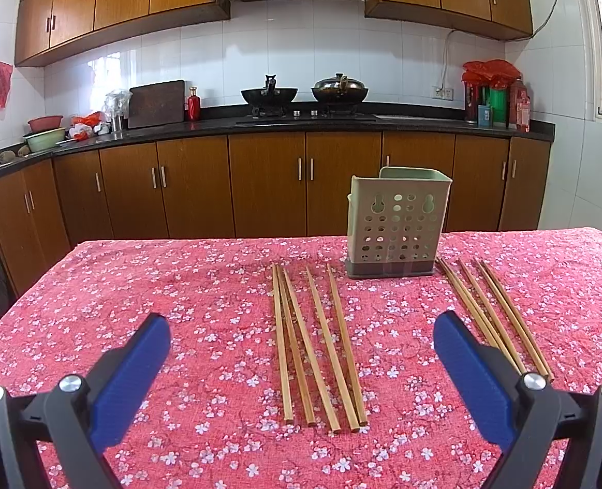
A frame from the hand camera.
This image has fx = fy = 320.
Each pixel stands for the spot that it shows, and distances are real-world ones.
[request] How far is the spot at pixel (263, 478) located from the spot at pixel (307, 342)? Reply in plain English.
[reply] They're about 0.15 metres apart.
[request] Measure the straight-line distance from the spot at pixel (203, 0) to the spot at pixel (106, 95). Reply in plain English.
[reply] They're about 0.96 metres apart.
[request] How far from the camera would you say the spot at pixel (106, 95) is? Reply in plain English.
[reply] Estimated at 1.70 metres.
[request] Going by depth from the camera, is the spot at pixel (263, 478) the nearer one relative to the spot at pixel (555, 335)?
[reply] yes
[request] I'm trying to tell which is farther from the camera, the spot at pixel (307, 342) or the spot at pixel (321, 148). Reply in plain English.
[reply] The farther one is the spot at pixel (321, 148).
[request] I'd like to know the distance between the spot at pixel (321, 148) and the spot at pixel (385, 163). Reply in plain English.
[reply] About 0.33 metres apart.
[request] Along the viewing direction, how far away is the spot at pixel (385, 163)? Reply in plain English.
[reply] About 1.53 metres from the camera.
